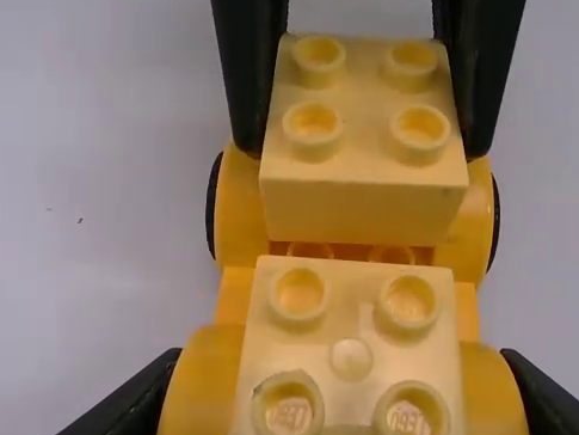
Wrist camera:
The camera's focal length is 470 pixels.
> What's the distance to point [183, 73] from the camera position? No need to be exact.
approx. 6 inches
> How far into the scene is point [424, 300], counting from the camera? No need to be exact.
approx. 3 inches
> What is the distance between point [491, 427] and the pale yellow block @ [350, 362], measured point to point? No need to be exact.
approx. 1 inch
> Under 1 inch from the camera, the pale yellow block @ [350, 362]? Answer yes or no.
no
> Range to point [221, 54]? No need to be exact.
approx. 3 inches
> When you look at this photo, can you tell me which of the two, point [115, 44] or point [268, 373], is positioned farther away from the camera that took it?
point [115, 44]
